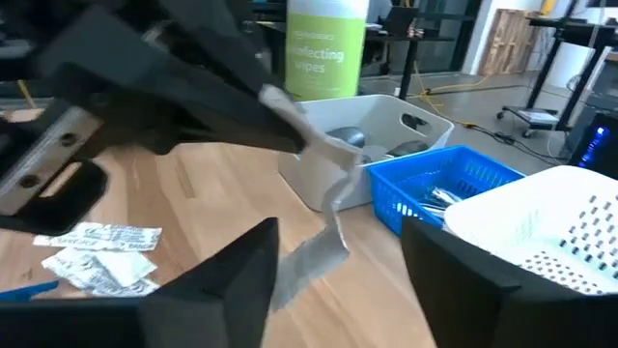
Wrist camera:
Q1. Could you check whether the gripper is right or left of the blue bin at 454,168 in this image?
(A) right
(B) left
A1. (B) left

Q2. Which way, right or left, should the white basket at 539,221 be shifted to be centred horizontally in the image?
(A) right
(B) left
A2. (B) left

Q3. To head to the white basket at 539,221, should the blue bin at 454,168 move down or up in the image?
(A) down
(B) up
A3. (A) down

